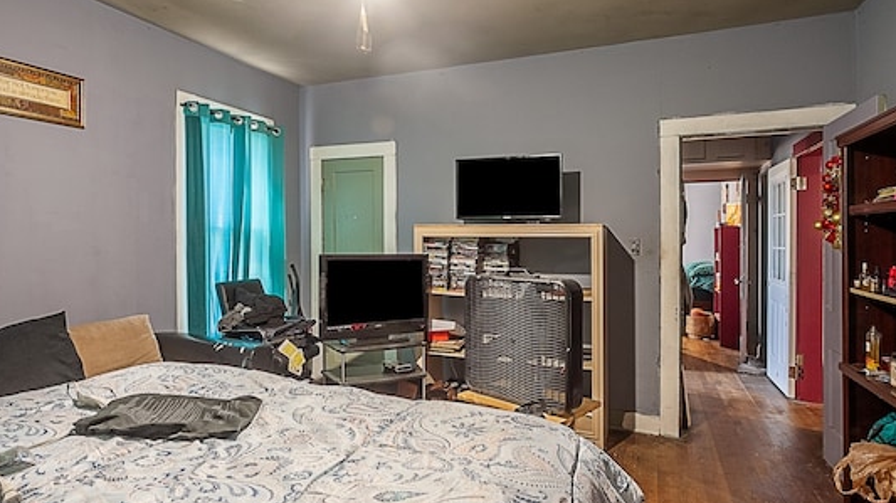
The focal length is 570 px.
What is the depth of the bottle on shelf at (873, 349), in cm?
234.6
